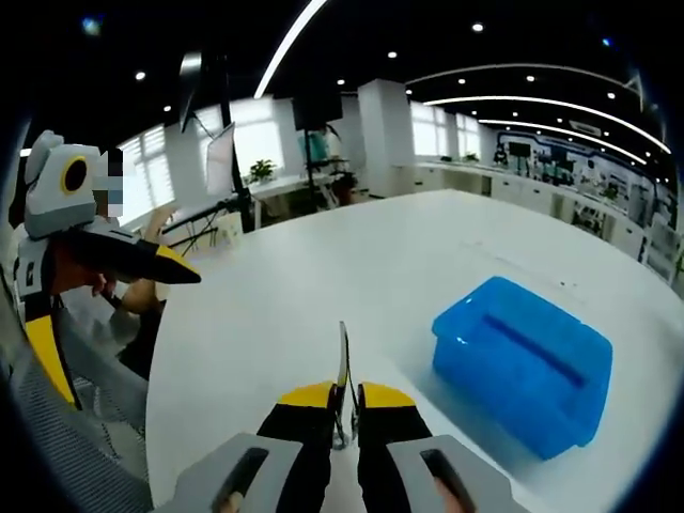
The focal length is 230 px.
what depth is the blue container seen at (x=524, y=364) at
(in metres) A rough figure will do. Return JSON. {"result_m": 0.16}
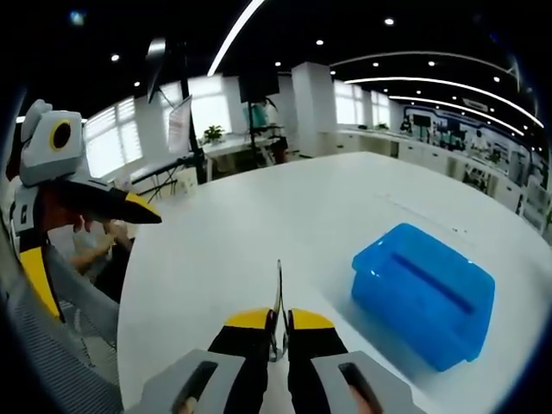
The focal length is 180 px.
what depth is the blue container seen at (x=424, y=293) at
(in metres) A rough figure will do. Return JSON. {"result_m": 0.16}
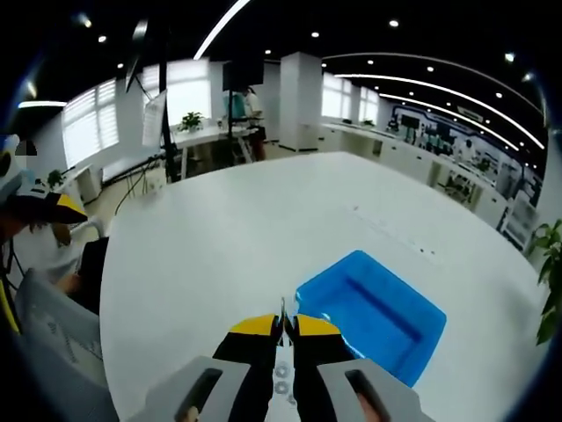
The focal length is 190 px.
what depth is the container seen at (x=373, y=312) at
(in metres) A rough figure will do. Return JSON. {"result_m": 0.20}
